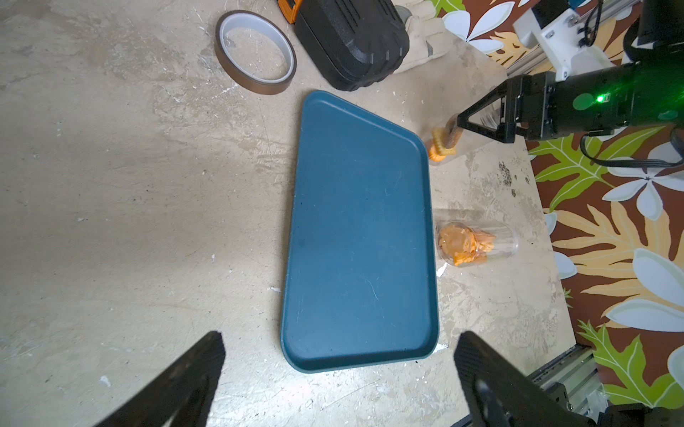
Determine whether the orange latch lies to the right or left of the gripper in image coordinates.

Left

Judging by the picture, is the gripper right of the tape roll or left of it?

Right

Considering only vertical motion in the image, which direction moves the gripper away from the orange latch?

Down

